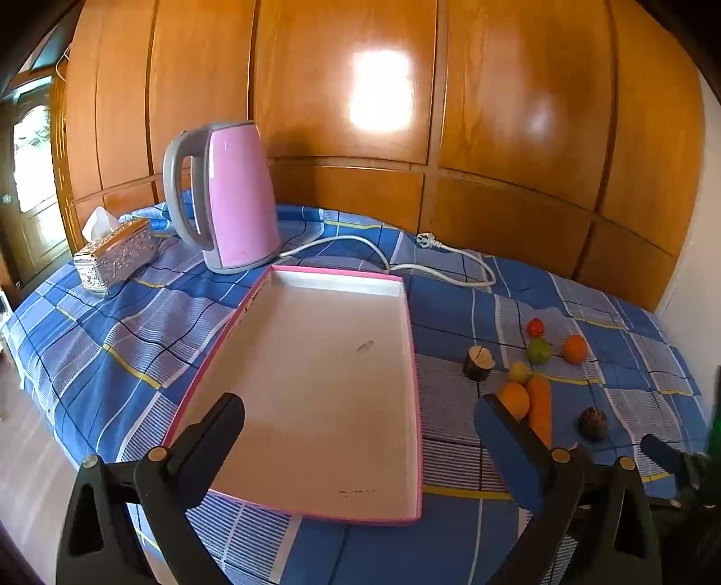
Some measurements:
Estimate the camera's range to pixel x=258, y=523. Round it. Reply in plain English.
From the viewpoint of this photo, pixel x=258, y=523 is 6 inches away.

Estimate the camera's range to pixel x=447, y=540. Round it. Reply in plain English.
From the viewpoint of this photo, pixel x=447, y=540 is 6 inches away.

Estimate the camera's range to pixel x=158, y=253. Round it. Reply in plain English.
From the viewpoint of this photo, pixel x=158, y=253 is 19 inches away.

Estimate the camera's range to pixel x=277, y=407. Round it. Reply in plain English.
From the viewpoint of this photo, pixel x=277, y=407 is 9 inches away.

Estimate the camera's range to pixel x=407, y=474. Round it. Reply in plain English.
From the viewpoint of this photo, pixel x=407, y=474 is 7 inches away.

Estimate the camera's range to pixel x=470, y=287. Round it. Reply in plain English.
From the viewpoint of this photo, pixel x=470, y=287 is 15 inches away.

